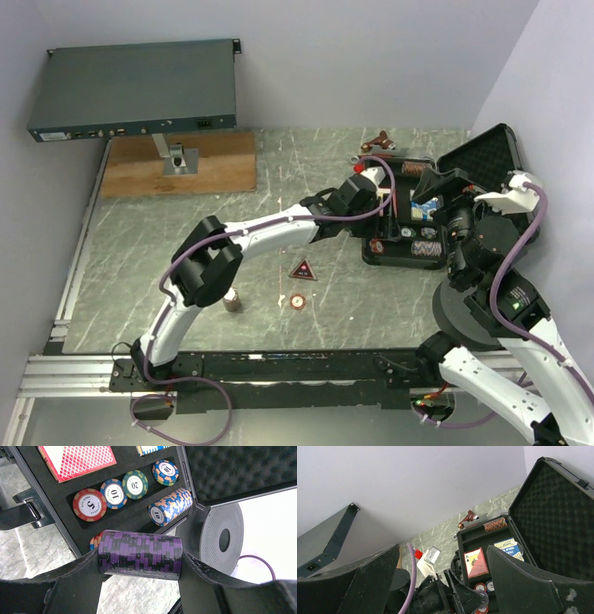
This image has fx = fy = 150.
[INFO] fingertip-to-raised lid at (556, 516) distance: 367 millimetres
